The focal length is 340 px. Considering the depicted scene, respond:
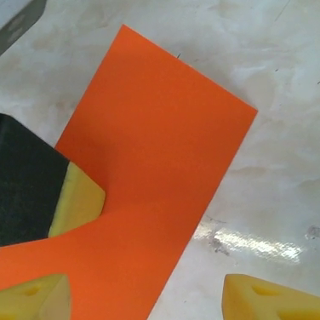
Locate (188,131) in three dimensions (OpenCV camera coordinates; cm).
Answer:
(1.5, -1.5, 17.6)

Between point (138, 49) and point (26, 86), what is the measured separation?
6.70 inches

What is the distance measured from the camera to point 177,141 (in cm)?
17.5

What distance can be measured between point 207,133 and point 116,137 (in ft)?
0.155

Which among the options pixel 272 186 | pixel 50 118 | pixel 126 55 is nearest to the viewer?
pixel 126 55

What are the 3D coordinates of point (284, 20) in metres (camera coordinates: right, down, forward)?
(0.078, -0.088, 0.214)

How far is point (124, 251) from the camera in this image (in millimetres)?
173

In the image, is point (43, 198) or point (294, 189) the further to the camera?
point (294, 189)

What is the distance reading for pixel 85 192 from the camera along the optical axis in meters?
0.150

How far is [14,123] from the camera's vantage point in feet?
0.418

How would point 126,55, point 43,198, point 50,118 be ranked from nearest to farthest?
point 43,198, point 126,55, point 50,118

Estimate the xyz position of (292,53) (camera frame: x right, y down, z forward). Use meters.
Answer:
(0.080, -0.064, 0.206)

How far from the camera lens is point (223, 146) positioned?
0.180 m

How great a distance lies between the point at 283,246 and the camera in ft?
0.589

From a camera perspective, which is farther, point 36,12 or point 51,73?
point 51,73

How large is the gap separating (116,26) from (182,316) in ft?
0.718

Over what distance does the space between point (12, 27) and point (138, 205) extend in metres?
0.100

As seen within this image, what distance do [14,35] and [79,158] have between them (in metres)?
0.063

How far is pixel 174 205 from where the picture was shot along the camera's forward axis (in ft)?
0.579

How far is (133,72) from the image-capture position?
0.554 feet

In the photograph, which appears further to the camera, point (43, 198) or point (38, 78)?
point (38, 78)

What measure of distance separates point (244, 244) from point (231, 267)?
15mm

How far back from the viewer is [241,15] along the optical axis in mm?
227
